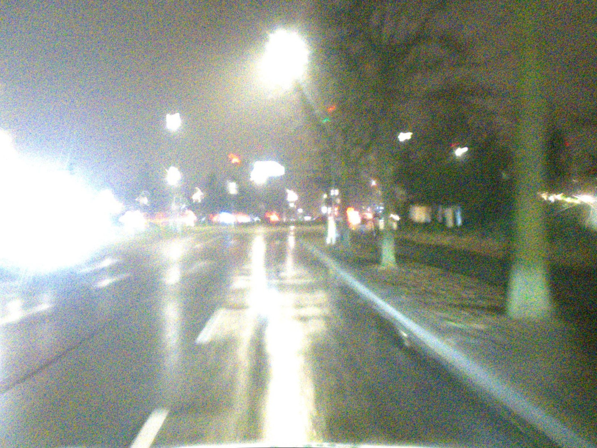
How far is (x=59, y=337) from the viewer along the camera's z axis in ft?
26.3

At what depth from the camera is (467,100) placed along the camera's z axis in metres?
16.8

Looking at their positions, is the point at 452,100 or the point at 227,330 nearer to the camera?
the point at 227,330

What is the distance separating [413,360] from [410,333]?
1.81 meters

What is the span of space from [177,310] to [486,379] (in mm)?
6163

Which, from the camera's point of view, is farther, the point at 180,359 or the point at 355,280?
the point at 355,280

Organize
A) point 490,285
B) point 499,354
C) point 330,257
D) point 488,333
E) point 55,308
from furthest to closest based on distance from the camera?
point 330,257 → point 490,285 → point 55,308 → point 488,333 → point 499,354

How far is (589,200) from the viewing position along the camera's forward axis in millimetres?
16847

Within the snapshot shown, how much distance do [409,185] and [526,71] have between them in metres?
29.6

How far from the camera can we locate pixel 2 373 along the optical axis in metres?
6.19

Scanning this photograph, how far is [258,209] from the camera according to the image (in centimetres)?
5392

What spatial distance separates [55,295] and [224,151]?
41765 mm

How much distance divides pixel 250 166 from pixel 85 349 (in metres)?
46.6

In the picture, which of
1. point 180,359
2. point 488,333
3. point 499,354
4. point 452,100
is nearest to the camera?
point 499,354

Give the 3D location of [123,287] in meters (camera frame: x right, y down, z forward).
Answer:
(-4.20, 1.45, 14.34)

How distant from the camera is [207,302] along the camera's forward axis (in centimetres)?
1170

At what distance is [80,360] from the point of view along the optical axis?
22.2 feet

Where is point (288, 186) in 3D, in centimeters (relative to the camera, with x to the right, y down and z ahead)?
(-92, -322, 5402)

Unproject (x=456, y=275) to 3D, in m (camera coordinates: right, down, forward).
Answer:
(4.17, 1.30, 16.03)

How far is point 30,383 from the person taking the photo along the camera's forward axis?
587 cm

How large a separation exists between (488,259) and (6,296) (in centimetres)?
1533

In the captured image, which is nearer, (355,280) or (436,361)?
(436,361)

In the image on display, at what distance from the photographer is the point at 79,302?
1154 cm
